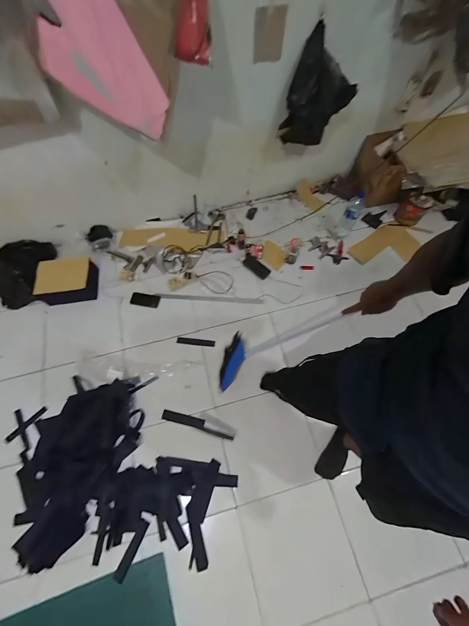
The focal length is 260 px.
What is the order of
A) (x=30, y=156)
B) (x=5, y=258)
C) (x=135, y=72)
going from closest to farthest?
(x=135, y=72), (x=30, y=156), (x=5, y=258)

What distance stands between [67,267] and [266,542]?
163.0cm

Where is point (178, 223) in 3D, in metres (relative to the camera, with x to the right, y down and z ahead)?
(-0.384, -0.621, 1.785)

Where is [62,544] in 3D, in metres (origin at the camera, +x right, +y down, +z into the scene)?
(-0.690, 0.930, 1.036)

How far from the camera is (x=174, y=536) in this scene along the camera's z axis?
1055 millimetres

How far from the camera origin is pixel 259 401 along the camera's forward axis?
122.7 centimetres

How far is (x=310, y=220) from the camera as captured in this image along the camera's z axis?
1.655m

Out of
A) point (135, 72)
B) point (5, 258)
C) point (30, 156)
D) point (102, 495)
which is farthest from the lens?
point (5, 258)

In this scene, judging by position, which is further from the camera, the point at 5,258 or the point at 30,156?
the point at 5,258

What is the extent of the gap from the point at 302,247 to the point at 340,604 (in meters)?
1.618

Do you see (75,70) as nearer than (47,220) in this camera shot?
Yes

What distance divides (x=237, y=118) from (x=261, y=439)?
1.468 meters

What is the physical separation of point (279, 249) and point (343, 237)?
0.413 metres

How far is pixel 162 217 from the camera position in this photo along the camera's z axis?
1.771 m

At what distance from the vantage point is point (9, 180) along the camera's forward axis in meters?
1.386

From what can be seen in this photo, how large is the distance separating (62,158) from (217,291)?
1.047 metres

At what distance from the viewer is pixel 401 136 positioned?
5.223 ft

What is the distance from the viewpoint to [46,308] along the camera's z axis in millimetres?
1463

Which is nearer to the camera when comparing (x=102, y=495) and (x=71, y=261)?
(x=102, y=495)

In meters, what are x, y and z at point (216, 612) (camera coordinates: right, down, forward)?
(-0.066, 1.095, 0.945)

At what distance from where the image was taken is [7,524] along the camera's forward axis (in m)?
1.090

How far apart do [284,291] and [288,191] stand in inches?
31.54

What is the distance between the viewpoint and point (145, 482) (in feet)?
3.689
